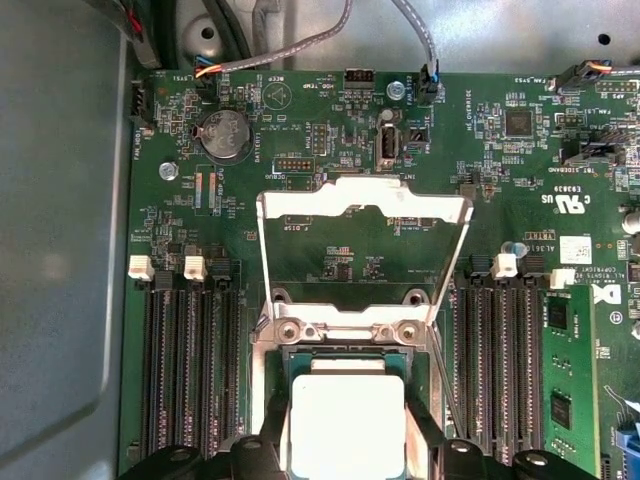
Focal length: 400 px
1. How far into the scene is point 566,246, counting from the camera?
6.4in.
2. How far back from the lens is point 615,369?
6.3in.
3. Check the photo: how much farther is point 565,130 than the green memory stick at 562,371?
0.9in.
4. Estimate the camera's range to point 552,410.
5.7in.
